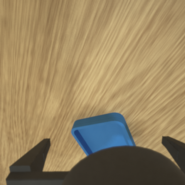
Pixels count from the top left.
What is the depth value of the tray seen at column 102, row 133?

18.9 cm

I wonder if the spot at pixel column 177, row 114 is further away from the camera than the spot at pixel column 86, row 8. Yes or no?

yes

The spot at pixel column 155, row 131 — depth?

17.7 cm

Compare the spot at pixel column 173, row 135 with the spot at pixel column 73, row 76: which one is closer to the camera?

the spot at pixel column 73, row 76

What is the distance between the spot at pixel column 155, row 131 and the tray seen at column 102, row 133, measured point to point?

6.7 cm

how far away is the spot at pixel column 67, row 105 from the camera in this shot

17.5 cm

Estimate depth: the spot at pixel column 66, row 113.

18.3 cm

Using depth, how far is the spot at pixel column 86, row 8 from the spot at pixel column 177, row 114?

14.3 cm

